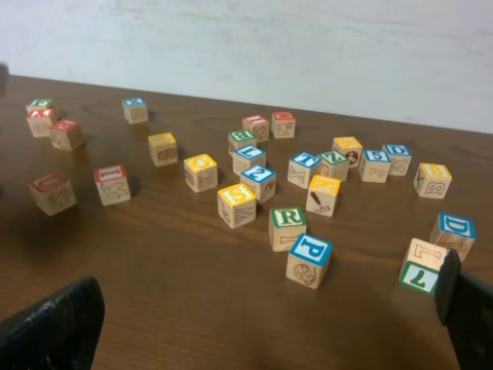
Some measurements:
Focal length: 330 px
Q: I need to center on the cube at (309, 253). Shift left or right?
A) left
B) right
A: B
Q: if the hand moves 84 millimeters straight ahead, does it still fall short of the cube at (309, 253)
A) Yes
B) No
A: A
